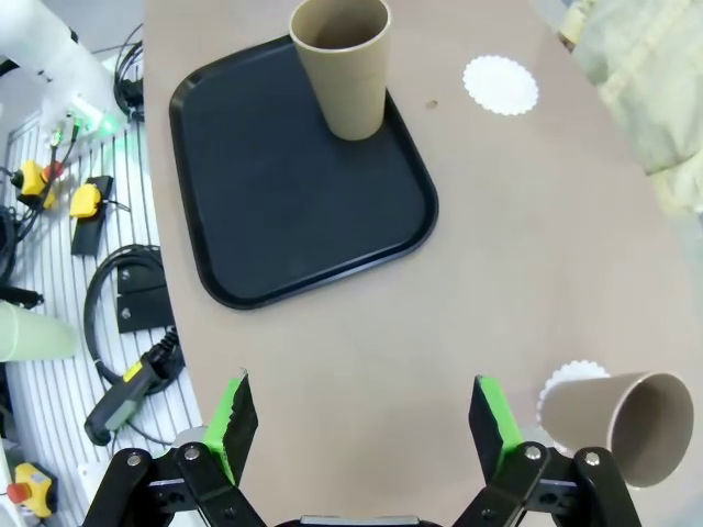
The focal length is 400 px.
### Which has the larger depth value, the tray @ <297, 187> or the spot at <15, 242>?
That would be the spot at <15, 242>.

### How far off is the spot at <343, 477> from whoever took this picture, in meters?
0.365 m from the camera.

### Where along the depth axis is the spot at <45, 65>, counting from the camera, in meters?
Somewhere near 0.462 m.

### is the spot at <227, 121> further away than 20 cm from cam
Yes

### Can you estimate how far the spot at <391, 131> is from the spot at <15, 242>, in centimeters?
It comes to 73.1 cm.

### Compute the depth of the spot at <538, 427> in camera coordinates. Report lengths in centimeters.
Approximately 35.6 cm.

